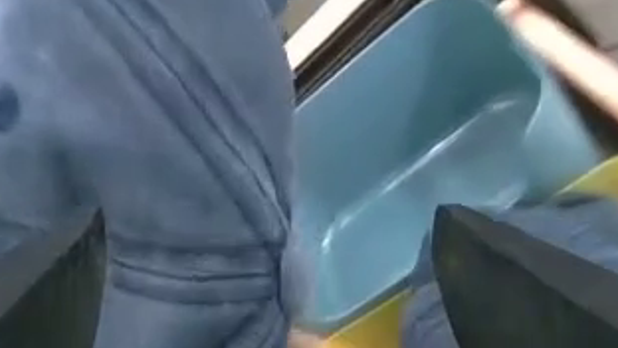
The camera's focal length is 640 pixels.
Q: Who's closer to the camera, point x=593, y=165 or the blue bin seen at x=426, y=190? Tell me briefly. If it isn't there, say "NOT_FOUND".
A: Point x=593, y=165, I think.
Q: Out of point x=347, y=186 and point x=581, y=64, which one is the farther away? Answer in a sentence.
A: That's point x=347, y=186.
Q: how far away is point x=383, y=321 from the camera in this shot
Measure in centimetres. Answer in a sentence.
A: The camera is 46.5 centimetres from point x=383, y=321.
